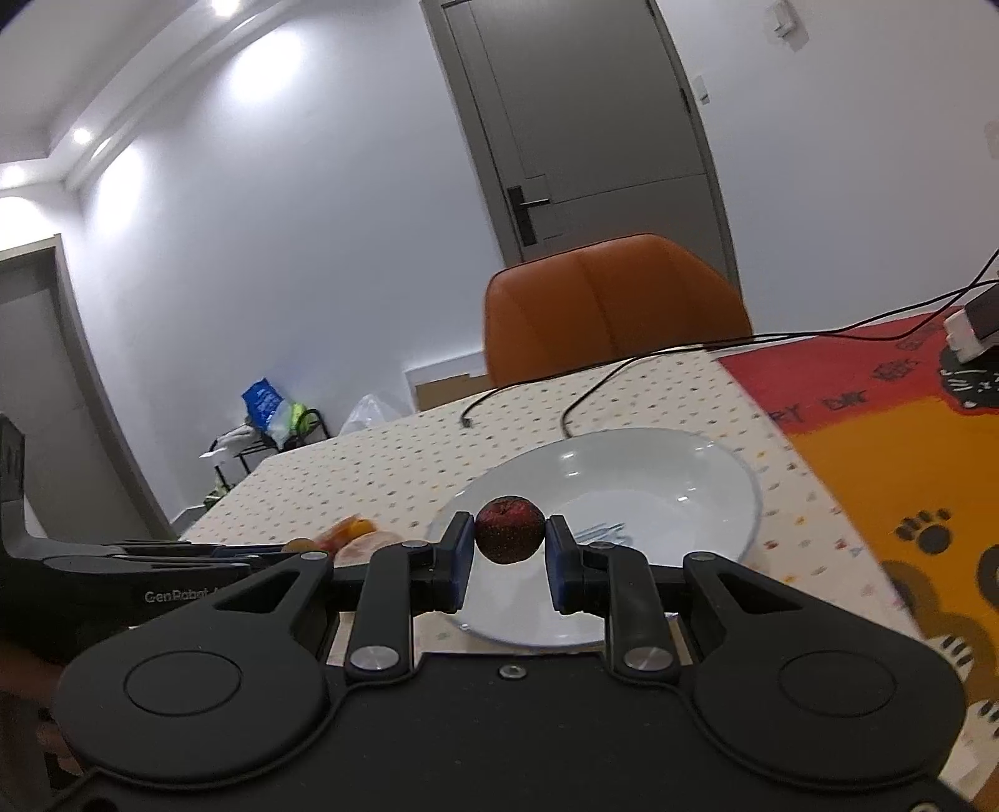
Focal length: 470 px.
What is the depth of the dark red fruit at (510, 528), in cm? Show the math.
Physical span ≈ 2.0 cm
Edge pixels: (510, 496), (510, 563)
Span in pixels = 563 − 496 = 67 px
Depth = focal length × physical span ÷ span in pixels = 470 × 2.0 ÷ 67 = 14.0 cm
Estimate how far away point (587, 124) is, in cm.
147.8
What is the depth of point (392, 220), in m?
1.683
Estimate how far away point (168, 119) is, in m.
1.512
